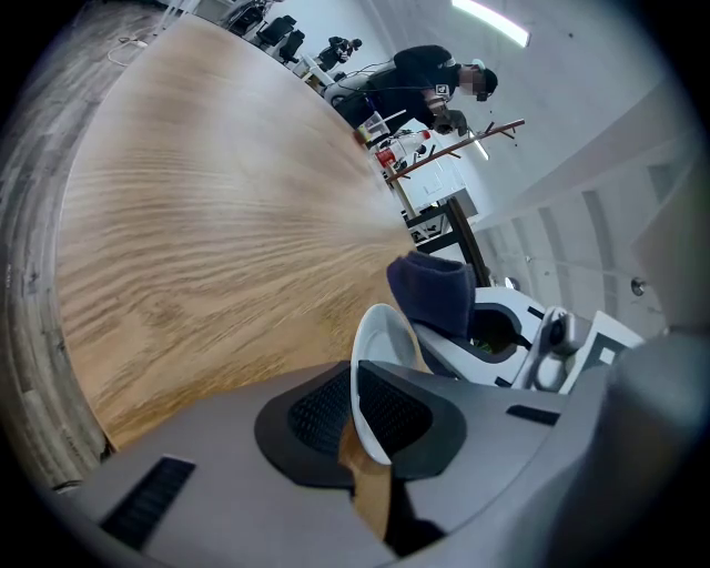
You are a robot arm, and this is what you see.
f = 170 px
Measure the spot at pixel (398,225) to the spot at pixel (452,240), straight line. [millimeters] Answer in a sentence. I'd say 396mm.
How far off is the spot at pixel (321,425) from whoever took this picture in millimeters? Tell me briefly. 68mm.
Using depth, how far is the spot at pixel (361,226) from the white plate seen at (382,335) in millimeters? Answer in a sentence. It comes to 154mm.
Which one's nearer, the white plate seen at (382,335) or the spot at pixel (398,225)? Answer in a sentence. The white plate seen at (382,335) sits closer.
